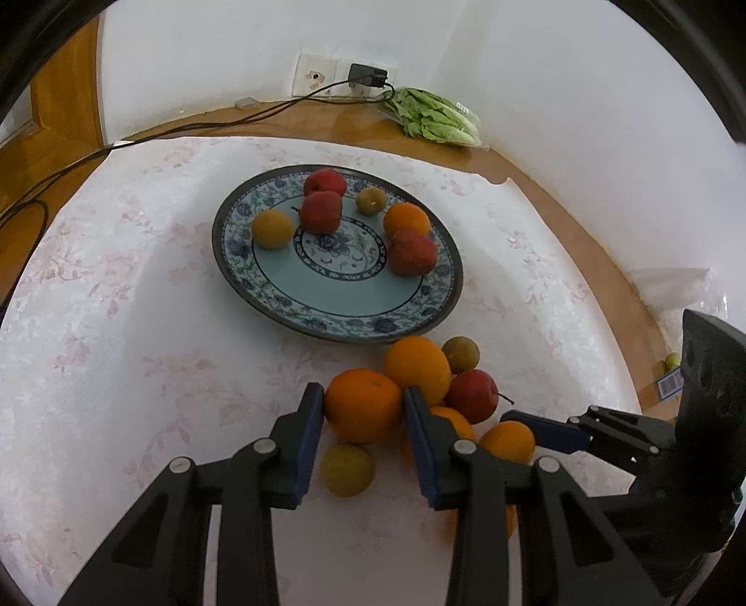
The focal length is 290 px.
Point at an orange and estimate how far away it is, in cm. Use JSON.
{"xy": [364, 404], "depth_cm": 11.1}
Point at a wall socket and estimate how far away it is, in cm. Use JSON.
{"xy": [342, 74], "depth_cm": 40.8}
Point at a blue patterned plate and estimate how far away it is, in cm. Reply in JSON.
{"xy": [280, 303], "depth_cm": 15.1}
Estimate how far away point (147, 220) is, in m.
0.166
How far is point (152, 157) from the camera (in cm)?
21.4
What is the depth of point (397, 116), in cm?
40.1
